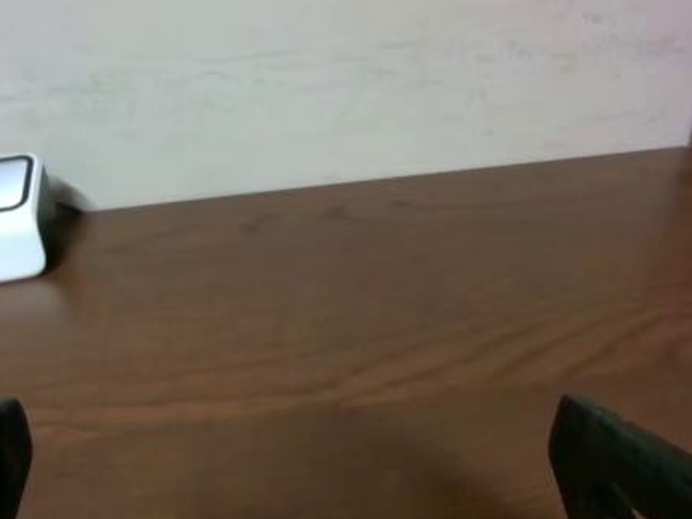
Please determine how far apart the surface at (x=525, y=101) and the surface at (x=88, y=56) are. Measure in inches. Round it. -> Approx. 18 inches.
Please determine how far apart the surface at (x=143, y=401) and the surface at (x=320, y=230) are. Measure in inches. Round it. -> Approx. 10 inches.
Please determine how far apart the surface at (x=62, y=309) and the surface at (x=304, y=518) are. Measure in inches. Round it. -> Approx. 11 inches.
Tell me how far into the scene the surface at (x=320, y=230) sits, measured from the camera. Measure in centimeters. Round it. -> Approx. 50 centimeters.
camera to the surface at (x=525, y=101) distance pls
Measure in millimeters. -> Approx. 589 millimeters.
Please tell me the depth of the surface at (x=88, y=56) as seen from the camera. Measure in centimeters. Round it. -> Approx. 49 centimeters.
